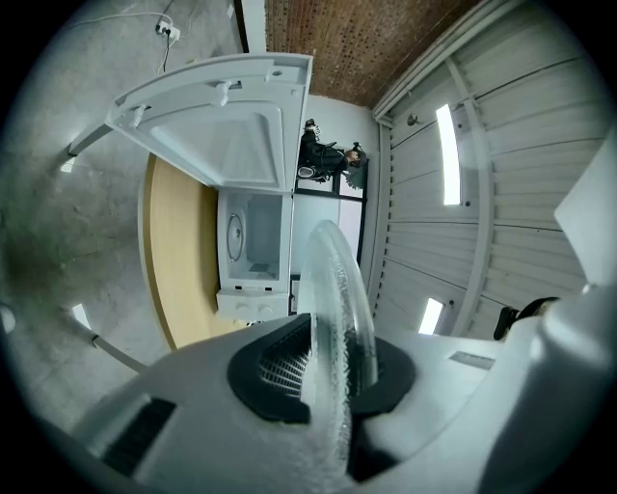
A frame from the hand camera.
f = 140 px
**Is the surface at <191, 155> less than 9 centimeters from the camera? Reply YES or NO.**
NO

**Calculate the distance from the surface at <303, 356> to the surface at <191, 155>. [cm]**
31.5 centimeters

**Is the surface at <360, 342> nearer than 20 centimeters to the camera or not? Reply YES or NO.**
YES

**Is the surface at <237, 342> set back farther from the camera than the surface at <303, 356>? Reply YES or NO.**
NO

**What's the range from the camera to the surface at <213, 148> in cm?**
17.6 centimeters

